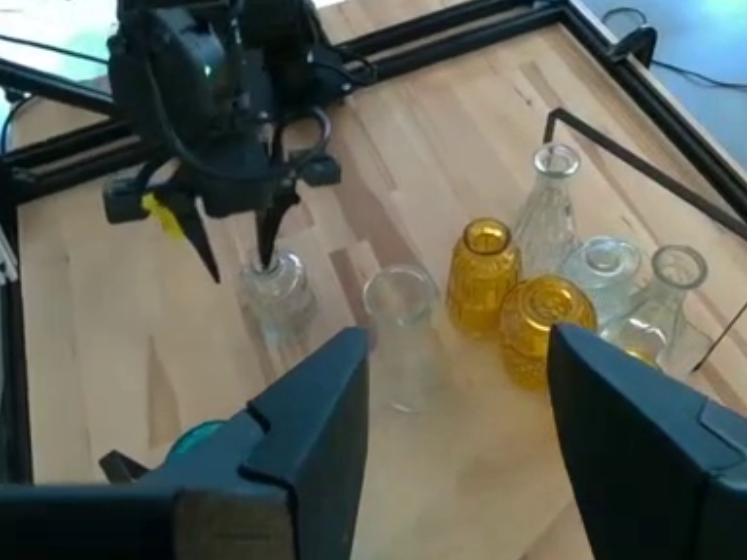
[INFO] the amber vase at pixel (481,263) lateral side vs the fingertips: right
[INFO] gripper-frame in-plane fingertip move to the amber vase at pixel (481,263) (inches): right 1.9, down 5.0
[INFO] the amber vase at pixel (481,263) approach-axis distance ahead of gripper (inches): 13.7
